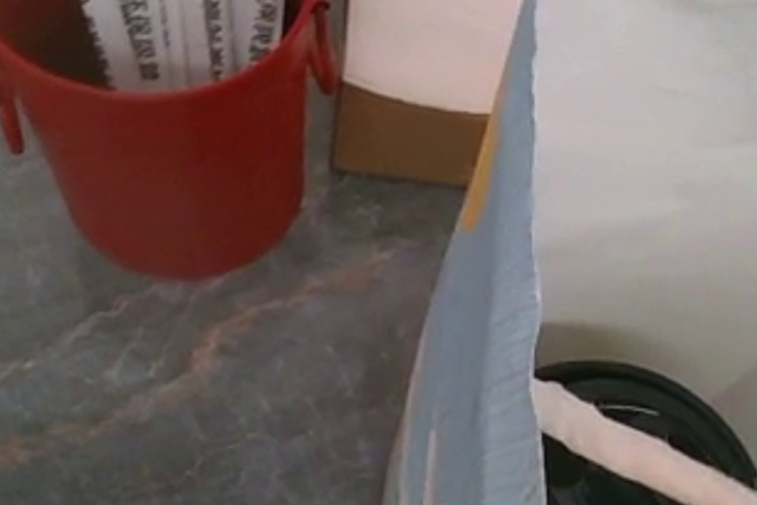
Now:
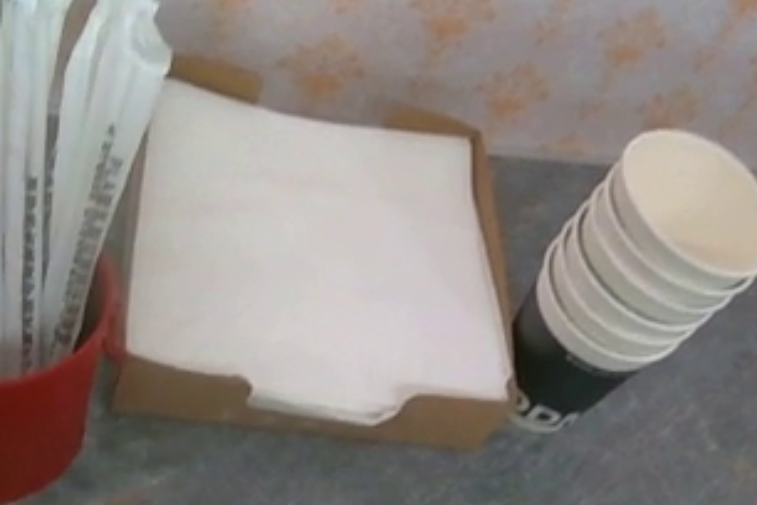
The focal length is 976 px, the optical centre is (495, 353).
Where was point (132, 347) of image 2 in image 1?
[350, 77]
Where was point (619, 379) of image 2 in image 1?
out of view
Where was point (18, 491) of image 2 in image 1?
[224, 260]
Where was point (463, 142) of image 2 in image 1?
out of view
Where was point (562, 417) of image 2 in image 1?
out of view
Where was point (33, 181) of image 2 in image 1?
out of view
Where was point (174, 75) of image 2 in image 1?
out of view
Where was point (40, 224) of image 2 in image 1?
out of view
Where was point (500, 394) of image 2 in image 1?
out of view
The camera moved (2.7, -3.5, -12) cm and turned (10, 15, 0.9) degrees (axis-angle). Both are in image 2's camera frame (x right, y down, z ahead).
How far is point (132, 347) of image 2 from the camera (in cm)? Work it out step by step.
Same point in image 1: (350, 77)
Lens distortion: small
With the camera's turn undone = (350, 77) rotated by (-10, -15, -0.9) degrees = (78, 245)
Parallax in y = 245 − 347 = -102 px
Pixels from centre = 245 − 353 = -108 px
Depth = (focal length × move down − pixels from centre × move ahead) / parallax = (976 × (-3.5) − (-108) × (-12)) / (-102) = (-3416 − 1296) / (-102) = -4712 / (-102) = 46.2 cm
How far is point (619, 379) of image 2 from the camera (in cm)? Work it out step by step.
Same point in image 1: out of view, so can't triangulate
Estimated depth ≈ 54.0 cm
